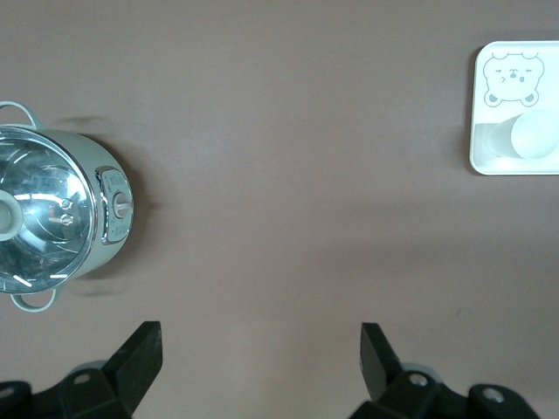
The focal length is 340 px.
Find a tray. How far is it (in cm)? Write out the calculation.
Location: (489, 153)
Opposite edges: (514, 41), (514, 175)
Span in the image = 175 - 41 = 134 px
True span ~ 22.3 cm
Distance from the camera = focal length * true span / span in the image = 340 * 22.3 / 134 = 56.6 cm
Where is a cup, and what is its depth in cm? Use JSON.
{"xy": [534, 135], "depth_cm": 49.8}
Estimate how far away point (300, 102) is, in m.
0.584
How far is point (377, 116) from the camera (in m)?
0.586
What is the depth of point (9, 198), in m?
0.442
